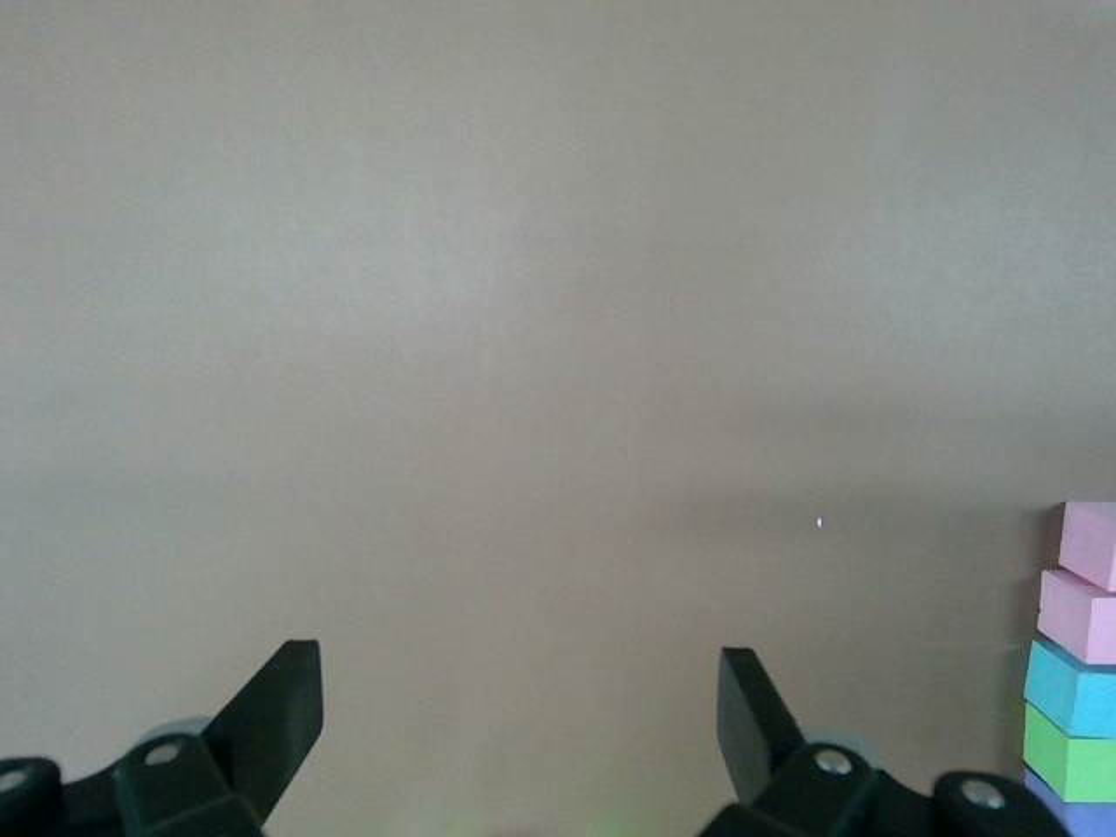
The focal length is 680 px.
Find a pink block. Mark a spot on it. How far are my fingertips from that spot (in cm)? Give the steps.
Where the fingertips would meet: pixel (521, 681), depth ≈ 16.4 cm
Pink block: pixel (1090, 544), depth ≈ 58.7 cm
Forward = object depth − fingertip depth = 58.7 − 16.4 = 42.3 cm
Right of the fingertips ≈ 47.3 cm
Down from the fingertips ≈ 4.2 cm
Distance = √(forward² + right² + down²) = √(42.3² + 47.3² + 4.2²) = 63.6 cm
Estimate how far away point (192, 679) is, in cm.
65.4
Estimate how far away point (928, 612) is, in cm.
62.5
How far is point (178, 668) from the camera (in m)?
0.654
